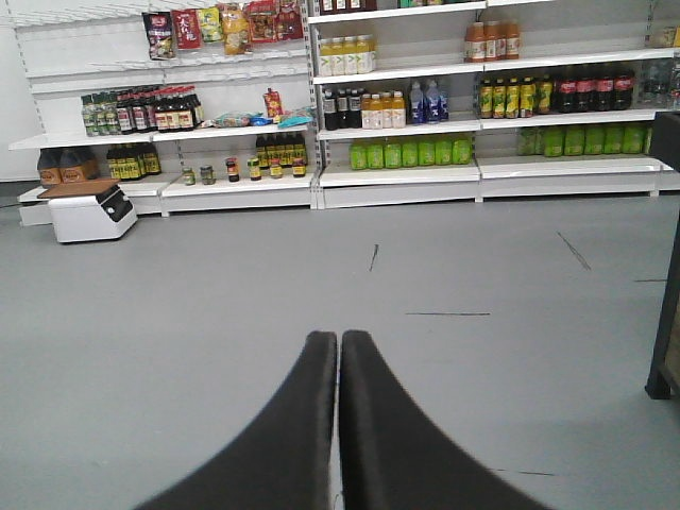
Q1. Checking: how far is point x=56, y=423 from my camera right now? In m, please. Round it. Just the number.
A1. 1.5

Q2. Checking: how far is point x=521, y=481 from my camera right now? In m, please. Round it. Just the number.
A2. 1.2

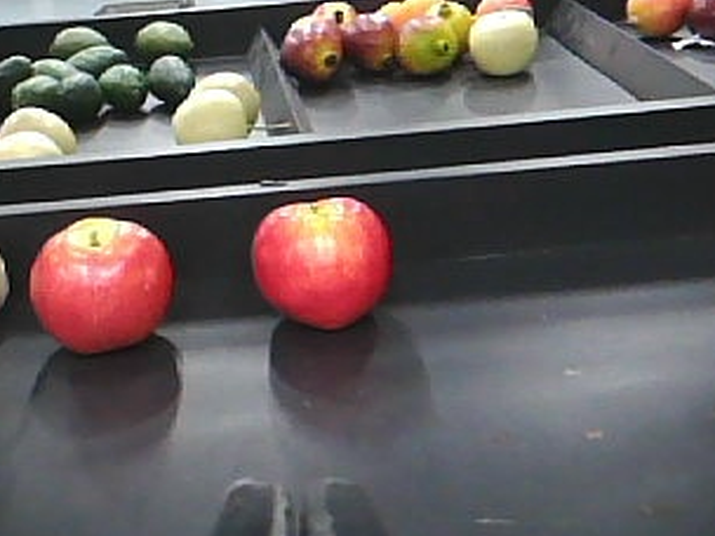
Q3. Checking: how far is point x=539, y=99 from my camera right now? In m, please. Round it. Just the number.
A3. 1.4

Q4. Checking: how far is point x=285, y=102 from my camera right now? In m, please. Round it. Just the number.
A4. 1.3

